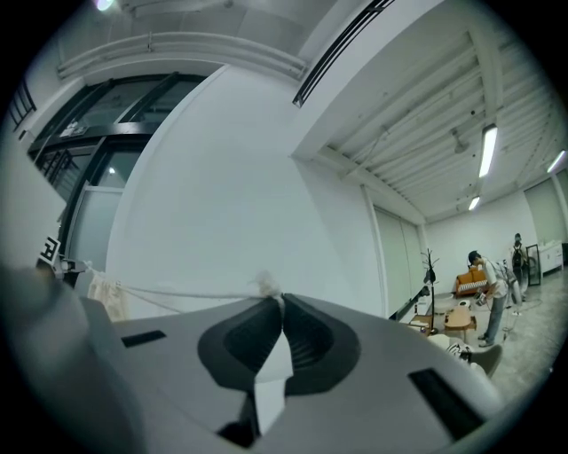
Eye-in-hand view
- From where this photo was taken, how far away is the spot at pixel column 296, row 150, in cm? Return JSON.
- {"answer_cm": 109}
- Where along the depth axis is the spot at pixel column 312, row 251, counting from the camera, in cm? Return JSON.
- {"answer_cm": 97}
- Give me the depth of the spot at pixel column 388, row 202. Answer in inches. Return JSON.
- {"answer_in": 81}
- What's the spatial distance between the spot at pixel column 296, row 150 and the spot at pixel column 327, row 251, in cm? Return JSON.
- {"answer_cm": 91}
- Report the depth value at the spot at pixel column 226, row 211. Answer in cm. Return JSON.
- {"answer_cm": 77}
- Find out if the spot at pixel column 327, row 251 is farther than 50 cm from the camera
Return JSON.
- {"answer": true}
